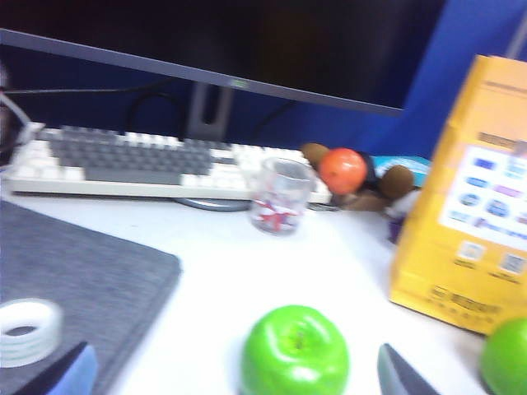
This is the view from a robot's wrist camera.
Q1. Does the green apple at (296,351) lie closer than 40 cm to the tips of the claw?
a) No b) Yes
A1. b

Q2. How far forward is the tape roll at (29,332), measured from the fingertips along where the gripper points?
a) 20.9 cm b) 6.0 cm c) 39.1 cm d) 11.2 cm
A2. d

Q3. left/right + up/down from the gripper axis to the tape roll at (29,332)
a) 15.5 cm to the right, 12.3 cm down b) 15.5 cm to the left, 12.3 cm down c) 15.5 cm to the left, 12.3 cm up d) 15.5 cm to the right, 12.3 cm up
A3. b

